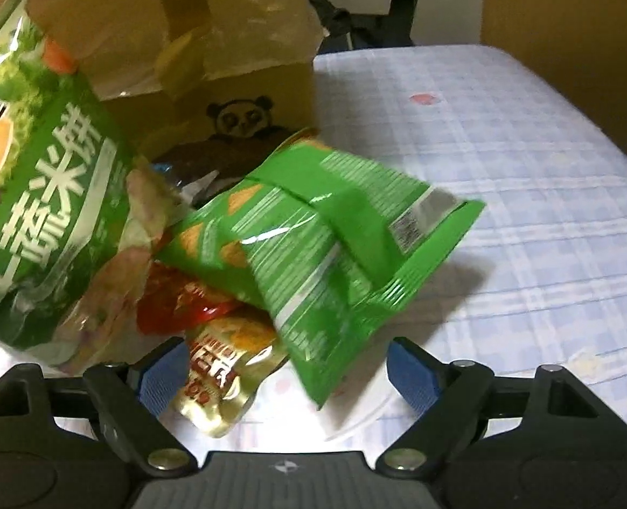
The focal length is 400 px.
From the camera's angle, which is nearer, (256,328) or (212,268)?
(212,268)

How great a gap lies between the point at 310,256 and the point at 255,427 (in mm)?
88

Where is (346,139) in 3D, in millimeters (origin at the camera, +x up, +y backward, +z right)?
(98, -336, 29)

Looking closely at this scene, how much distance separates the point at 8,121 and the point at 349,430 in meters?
0.193

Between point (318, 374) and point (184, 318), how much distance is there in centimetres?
9.9

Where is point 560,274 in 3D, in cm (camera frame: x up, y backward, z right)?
(-1.3, -21.8, 15.4)

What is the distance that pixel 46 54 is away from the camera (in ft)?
0.406

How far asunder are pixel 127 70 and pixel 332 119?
194 millimetres

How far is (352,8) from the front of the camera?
1.220 m

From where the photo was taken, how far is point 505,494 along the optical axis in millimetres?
46

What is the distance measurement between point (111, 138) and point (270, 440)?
0.159 m

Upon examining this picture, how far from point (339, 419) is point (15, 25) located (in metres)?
0.228

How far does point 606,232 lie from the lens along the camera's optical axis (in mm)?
236

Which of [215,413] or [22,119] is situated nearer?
[22,119]

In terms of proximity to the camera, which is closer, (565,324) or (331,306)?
(331,306)

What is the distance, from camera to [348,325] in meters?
0.170

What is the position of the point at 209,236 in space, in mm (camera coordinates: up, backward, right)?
(9, -187, -49)

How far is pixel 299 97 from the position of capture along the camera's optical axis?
26.5cm

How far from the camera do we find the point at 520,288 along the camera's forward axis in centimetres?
21.7

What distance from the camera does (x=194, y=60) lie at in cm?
22.3

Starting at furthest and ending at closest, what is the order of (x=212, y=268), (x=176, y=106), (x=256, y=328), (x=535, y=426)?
(x=176, y=106)
(x=256, y=328)
(x=212, y=268)
(x=535, y=426)

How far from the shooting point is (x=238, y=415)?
0.184 m

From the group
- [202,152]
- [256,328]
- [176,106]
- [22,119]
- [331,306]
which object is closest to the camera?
[22,119]
